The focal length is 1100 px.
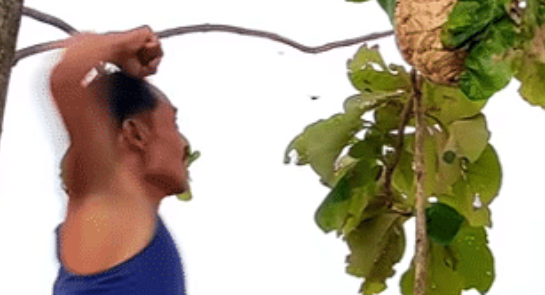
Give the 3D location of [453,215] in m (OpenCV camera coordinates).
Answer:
(0.29, 0.11, 1.76)

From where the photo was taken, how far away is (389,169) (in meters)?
2.01

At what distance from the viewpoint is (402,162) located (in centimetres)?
206

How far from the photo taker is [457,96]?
6.71 feet

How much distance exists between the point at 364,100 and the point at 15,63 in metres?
0.69

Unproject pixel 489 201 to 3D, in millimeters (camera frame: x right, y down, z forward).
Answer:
(424, 106, 2143)

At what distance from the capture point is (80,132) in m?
1.55

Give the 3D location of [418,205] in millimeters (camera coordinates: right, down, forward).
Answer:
(211, 84, 1588)

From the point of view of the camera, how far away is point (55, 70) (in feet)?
5.13

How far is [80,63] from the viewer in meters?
1.55

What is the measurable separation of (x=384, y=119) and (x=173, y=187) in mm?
583

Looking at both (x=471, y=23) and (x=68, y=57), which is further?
(x=68, y=57)

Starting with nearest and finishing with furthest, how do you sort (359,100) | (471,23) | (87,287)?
(471,23), (87,287), (359,100)

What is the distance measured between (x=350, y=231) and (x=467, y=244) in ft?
0.72

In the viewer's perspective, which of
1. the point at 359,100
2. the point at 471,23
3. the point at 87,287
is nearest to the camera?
the point at 471,23

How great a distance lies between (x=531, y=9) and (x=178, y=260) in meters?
0.61

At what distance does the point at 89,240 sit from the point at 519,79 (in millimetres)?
634

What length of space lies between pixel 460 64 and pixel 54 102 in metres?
0.58

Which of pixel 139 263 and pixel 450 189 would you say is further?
pixel 450 189

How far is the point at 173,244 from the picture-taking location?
1.53 metres

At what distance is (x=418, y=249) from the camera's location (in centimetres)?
155

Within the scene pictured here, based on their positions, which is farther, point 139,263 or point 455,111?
point 455,111

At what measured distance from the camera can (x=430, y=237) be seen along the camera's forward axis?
179cm
